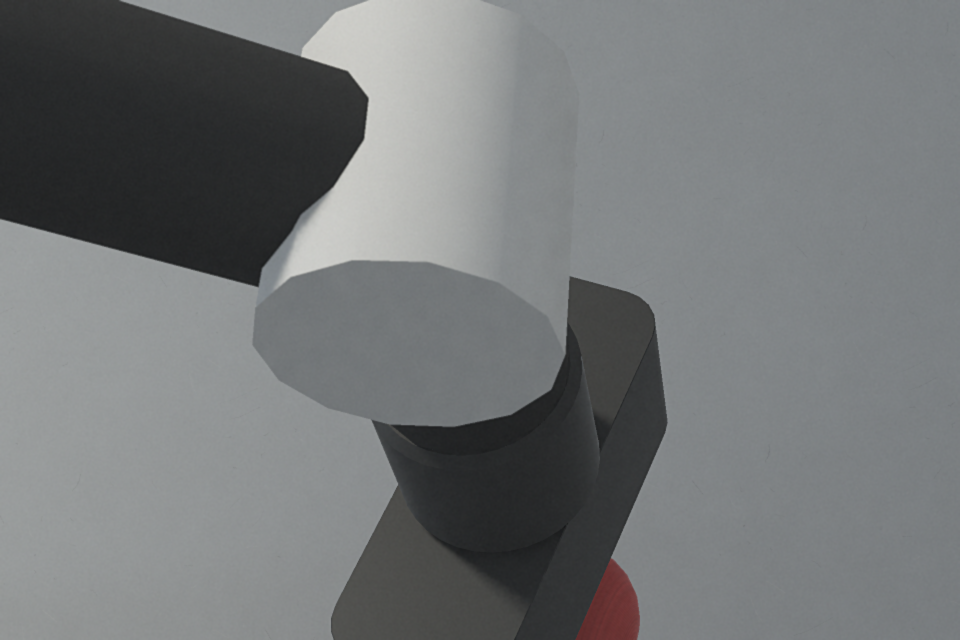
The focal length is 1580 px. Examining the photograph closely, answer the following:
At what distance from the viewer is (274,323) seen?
36.2cm

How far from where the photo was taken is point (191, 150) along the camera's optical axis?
0.345m

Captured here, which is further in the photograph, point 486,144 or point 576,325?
point 576,325

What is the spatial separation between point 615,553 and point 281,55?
1.435ft

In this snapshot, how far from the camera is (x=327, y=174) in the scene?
354 mm

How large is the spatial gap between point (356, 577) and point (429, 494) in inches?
1.77

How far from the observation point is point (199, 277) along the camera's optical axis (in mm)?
854

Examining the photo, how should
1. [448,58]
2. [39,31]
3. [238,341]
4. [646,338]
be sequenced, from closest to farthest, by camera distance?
[39,31] → [448,58] → [646,338] → [238,341]

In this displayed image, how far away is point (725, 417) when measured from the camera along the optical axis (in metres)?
0.790

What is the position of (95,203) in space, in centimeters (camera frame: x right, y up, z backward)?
(-8.5, 2.6, -34.8)

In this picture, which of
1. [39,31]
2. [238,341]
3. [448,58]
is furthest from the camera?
[238,341]

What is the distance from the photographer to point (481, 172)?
355 millimetres

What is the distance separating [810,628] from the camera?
0.727 metres

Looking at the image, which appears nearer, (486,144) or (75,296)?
(486,144)

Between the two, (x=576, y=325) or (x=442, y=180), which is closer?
(x=442, y=180)

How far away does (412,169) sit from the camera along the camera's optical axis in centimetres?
35.1

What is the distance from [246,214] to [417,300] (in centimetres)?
4.3

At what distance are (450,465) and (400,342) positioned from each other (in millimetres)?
75

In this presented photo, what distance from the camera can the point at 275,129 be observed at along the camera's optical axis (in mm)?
351

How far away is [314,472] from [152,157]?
0.455 meters

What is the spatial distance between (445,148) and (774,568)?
1.460 feet

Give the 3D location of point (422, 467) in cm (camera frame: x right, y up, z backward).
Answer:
(-1.6, -4.1, -43.6)

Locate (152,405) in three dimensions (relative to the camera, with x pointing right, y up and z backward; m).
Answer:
(-0.168, -0.044, -0.811)
